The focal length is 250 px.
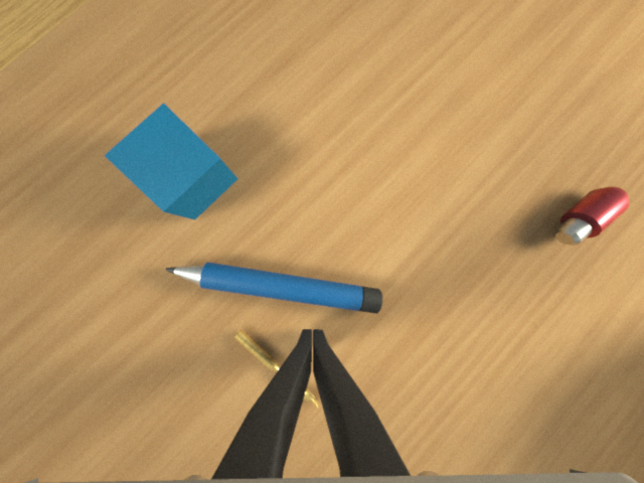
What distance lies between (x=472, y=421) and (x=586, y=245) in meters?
0.14

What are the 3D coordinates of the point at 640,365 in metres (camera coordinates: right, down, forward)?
(0.221, 0.086, 0.173)

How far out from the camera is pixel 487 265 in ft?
0.54

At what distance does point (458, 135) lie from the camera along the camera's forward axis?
0.536 ft

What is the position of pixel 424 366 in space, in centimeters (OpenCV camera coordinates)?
(6.5, 7.9, 15.8)

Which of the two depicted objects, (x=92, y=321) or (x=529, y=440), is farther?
(x=529, y=440)

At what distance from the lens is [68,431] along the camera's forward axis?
13.7 cm

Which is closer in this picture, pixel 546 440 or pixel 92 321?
pixel 92 321

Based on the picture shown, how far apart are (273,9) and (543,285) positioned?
24.8 centimetres

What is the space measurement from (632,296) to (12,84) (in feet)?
1.34

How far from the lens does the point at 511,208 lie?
0.17 m

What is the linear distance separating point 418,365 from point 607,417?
5.53 inches

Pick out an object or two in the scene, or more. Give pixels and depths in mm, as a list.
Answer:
- plug [592, 214]: 150 mm
- marker [282, 287]: 136 mm
- block [172, 165]: 112 mm

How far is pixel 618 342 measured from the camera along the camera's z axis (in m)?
0.17

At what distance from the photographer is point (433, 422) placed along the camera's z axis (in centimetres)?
15.8

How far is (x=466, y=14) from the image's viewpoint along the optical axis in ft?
0.54

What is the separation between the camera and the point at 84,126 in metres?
0.14
